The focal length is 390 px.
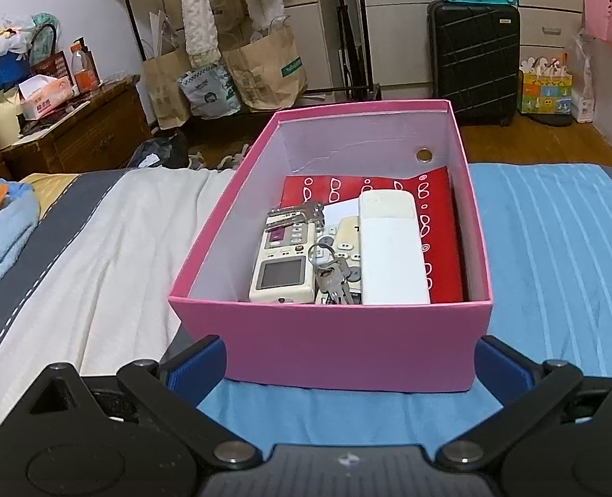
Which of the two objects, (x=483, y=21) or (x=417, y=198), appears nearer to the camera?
(x=417, y=198)

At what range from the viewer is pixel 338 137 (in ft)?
1.47

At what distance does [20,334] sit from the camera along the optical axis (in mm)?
397

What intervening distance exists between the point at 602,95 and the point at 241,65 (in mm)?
1528

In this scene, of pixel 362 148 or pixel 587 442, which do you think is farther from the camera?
pixel 362 148

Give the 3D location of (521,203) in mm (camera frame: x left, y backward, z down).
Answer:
(-246, -398, -53)

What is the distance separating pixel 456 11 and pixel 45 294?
148.0cm

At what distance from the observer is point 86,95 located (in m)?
0.90

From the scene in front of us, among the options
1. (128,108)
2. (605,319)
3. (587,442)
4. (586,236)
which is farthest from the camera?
(128,108)

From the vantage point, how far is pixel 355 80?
179.5cm

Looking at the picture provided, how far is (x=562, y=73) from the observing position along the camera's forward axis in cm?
132.2

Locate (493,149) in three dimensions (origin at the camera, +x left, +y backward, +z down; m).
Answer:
(-0.701, -1.321, -0.378)

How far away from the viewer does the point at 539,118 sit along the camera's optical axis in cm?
143.1

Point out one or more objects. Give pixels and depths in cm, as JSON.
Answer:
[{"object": "red booklet", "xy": [438, 219], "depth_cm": 36.5}, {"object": "white remote", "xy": [391, 250], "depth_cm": 31.2}, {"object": "wooden nightstand", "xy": [76, 135], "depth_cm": 87.3}, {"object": "screen", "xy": [284, 263], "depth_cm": 33.4}, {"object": "pink box", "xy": [342, 351], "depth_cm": 24.4}]

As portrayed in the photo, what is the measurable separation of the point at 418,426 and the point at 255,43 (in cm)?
140.0

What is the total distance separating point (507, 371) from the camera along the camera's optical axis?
9.9 cm

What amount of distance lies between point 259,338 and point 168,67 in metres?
1.53

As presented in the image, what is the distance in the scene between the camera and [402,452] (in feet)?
0.19
